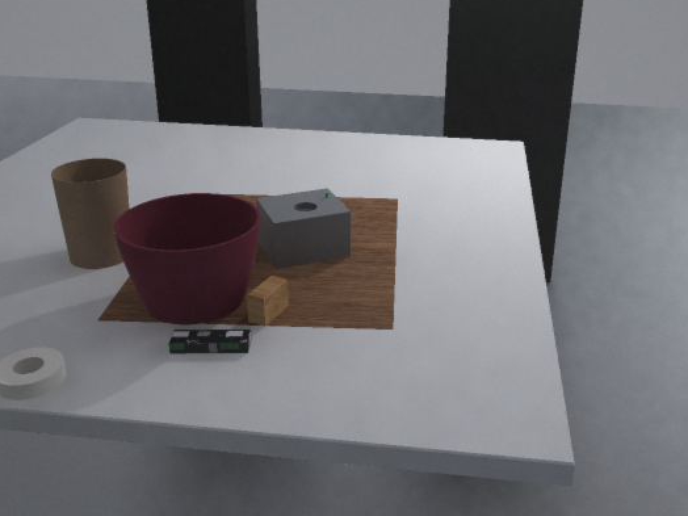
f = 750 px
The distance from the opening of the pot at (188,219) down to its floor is 0.11m.
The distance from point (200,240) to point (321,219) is 0.17m.
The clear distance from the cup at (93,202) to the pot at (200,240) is 0.07m.
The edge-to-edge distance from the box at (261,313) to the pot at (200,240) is 0.02m.
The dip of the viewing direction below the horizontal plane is 27°.
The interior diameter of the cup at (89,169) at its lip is 0.10m.
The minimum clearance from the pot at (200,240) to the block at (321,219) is 0.04m.
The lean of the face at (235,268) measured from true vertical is 12°.
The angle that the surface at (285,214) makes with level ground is 1°.
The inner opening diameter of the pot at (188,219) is 0.17m.
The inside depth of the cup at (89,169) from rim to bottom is 0.13m.
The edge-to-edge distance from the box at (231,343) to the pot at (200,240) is 0.03m.
